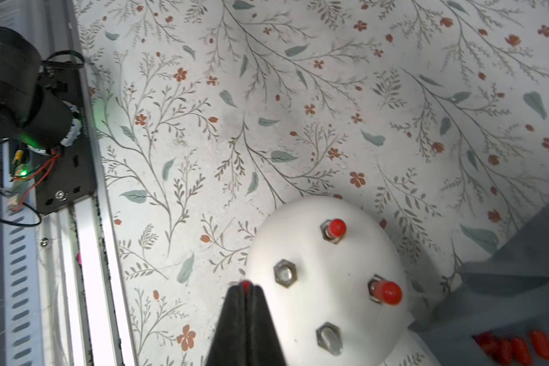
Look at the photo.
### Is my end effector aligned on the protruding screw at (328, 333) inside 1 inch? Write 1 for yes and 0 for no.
0

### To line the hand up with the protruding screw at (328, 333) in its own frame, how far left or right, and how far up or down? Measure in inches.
1.8 inches right and 2.9 inches down

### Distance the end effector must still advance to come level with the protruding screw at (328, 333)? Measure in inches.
1.4 inches

